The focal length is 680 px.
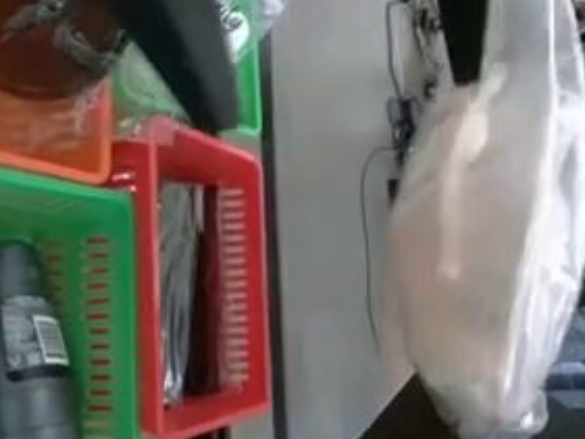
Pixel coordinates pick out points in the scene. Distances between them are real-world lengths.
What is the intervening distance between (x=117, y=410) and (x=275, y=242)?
68.95 inches

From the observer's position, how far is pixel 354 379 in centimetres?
241.3

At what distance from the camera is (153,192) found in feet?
1.062

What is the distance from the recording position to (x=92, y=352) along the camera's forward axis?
1.056ft

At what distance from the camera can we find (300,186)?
222.5 centimetres

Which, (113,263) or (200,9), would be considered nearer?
(200,9)

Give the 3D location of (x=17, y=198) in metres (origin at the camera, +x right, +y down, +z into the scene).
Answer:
(-0.108, -0.007, 0.291)

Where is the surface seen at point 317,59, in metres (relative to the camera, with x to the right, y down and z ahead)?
(0.097, -0.547, 2.382)

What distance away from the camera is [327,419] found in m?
2.232

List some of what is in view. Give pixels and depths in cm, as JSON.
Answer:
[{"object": "red tray", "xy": [227, 227], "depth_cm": 41.8}]

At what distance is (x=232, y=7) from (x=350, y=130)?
2183mm

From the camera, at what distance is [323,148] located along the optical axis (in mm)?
2367

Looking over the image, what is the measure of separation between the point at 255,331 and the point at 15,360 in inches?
5.82

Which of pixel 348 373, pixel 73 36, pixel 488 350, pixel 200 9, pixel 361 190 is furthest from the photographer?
pixel 361 190

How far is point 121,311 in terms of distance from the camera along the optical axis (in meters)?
0.320

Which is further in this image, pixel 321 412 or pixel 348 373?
pixel 348 373

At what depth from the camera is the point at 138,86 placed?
0.341m

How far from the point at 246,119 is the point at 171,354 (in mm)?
143
